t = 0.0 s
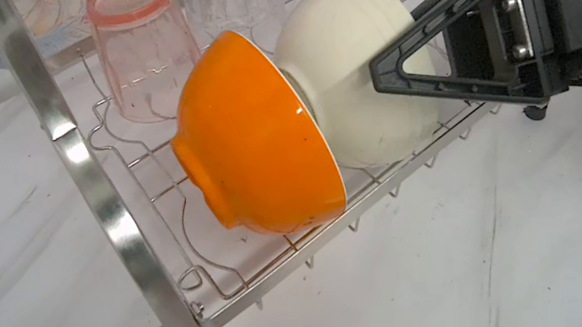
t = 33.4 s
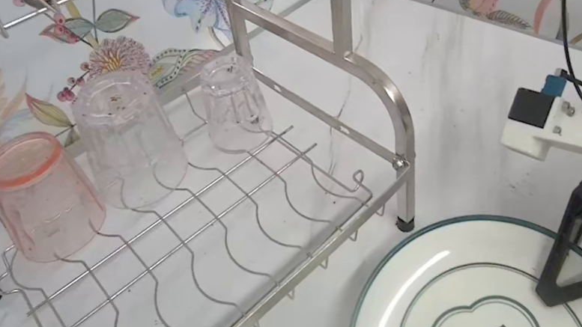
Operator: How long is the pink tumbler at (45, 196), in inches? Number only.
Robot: 4.0
